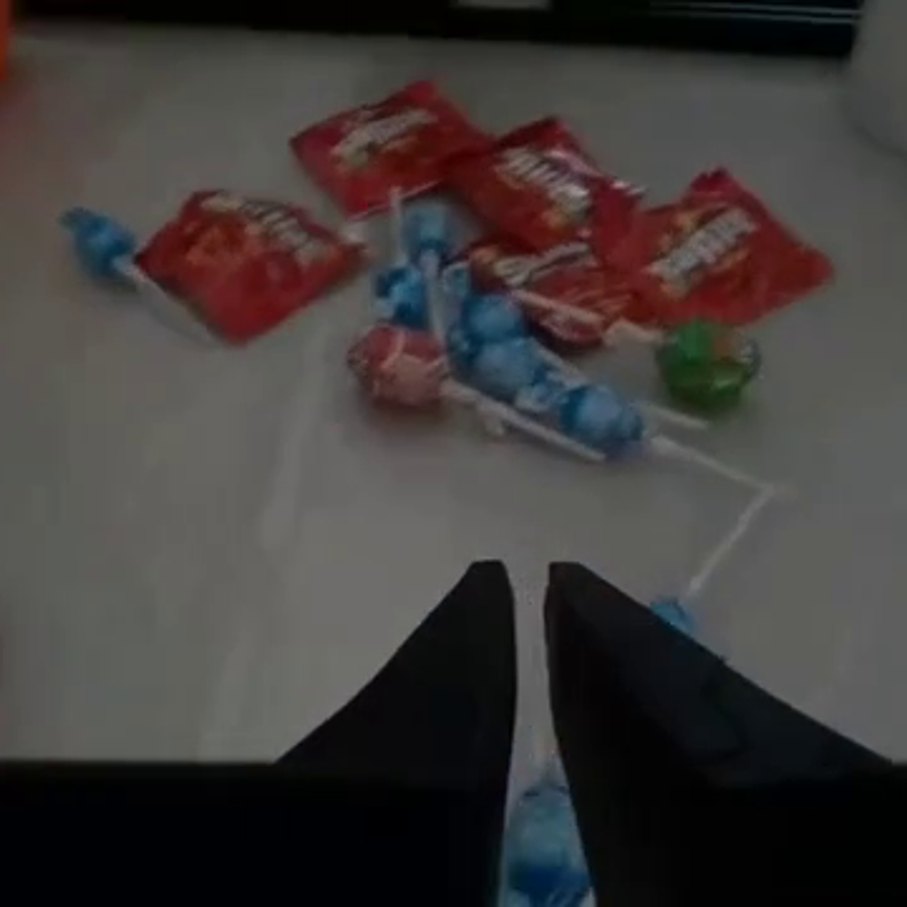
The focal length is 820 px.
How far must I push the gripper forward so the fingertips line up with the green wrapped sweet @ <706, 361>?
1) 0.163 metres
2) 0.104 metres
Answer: 1
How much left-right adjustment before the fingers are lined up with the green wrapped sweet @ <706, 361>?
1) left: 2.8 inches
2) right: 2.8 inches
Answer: 2
